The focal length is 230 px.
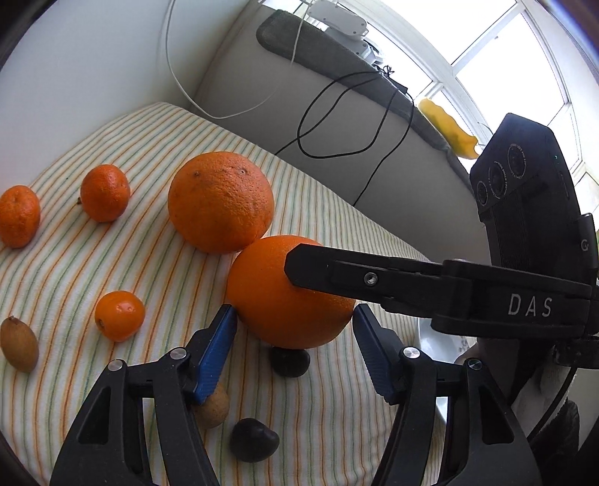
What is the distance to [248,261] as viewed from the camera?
0.117 m

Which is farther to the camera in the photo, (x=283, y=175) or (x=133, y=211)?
(x=283, y=175)

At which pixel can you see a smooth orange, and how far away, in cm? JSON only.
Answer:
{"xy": [277, 299], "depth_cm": 10.4}

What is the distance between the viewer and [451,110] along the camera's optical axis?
885 millimetres

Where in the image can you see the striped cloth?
(94, 262)

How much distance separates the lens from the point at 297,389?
0.415 ft

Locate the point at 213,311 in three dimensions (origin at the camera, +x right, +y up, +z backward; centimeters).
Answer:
(-4.9, -3.8, -12.9)

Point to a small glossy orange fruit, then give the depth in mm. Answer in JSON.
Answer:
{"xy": [120, 316], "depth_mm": 80}

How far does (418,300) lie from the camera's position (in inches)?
2.43

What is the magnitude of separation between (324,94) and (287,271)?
1.172 ft

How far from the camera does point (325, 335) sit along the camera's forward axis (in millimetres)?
110

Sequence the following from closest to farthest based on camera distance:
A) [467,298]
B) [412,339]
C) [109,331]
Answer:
[467,298], [109,331], [412,339]

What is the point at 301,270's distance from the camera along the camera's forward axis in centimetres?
9.9

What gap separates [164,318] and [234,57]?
409 mm

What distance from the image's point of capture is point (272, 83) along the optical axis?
31.7cm

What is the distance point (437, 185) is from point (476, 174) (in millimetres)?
394

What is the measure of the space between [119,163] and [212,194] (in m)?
0.110

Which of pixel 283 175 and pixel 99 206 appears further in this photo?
pixel 283 175

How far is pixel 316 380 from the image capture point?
138 mm

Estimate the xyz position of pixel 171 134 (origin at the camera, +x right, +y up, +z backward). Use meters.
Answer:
(-0.130, 0.120, -0.195)
